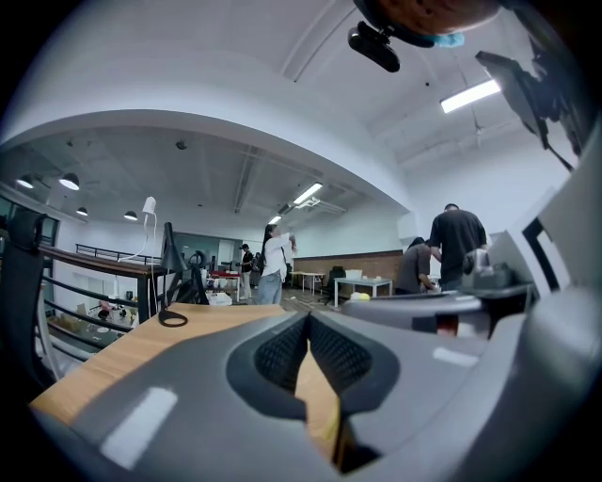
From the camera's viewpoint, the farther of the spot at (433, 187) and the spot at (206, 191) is the spot at (206, 191).
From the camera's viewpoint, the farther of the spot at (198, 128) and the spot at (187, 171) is the spot at (187, 171).
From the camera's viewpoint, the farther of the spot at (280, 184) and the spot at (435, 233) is the spot at (280, 184).
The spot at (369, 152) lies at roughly 1.88m from the camera.
